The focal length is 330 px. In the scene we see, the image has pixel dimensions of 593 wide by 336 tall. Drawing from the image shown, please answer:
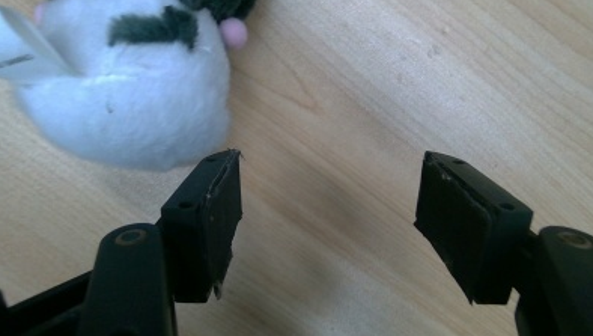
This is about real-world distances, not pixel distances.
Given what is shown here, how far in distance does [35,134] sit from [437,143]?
155 mm

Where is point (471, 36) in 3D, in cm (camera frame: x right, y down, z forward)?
(7.1, -5.3, 12.9)

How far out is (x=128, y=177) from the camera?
4.98 inches

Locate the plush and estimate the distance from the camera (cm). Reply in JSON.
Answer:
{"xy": [127, 95], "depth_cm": 7.4}

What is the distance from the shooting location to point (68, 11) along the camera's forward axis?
0.238ft

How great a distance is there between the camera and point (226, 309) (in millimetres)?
134

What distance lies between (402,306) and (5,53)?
150mm

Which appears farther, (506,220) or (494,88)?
(494,88)

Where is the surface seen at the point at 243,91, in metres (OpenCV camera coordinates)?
(-0.020, -0.030, 0.126)

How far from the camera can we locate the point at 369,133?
13.1cm

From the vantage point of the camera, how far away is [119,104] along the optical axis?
74 mm

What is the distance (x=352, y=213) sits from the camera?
0.134 m

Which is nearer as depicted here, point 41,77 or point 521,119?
point 41,77

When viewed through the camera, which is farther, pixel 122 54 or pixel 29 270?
pixel 29 270

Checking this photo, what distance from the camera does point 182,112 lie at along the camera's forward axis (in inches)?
3.20

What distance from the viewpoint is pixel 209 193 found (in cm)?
7.4

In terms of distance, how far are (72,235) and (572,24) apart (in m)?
0.218

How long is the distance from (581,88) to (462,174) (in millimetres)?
101
